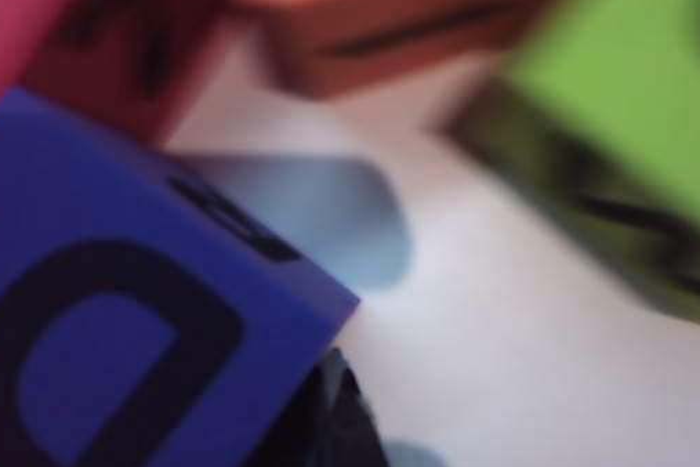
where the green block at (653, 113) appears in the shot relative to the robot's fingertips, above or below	above
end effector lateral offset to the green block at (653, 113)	right 0.04m
